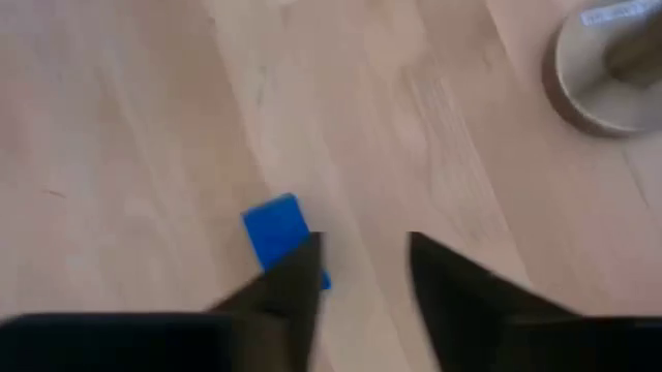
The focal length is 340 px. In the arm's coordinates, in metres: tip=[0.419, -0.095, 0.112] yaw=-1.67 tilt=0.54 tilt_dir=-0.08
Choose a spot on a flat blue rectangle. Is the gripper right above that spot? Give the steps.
Flat blue rectangle: pixel (282, 234)
Spot straight below the gripper: (351, 246)
Error right in the picture ≈ -0.040 m
Error up in the picture ≈ 0.006 m
Picture right, in the arm's axes = (cos(yaw), sin(yaw)) = (cos(-1.67), sin(-1.67)) = (-0.099, -0.995)
Picture up, in the arm's axes = (-sin(yaw), cos(yaw)) = (0.995, -0.099)
Move = error right * picture right + error up * picture up = -0.040 * (-0.099, -0.995) + 0.006 * (0.995, -0.099) = (0.010, 0.039) m
Goal = tip + move = (0.419, -0.095) + (0.010, 0.039) = (0.429, -0.056) m
Length of the move = sqrt(0.010^2 + 0.039^2) = 0.040 m
Lined up (within 0.02 m)? 0.040 >= 0.02, so no
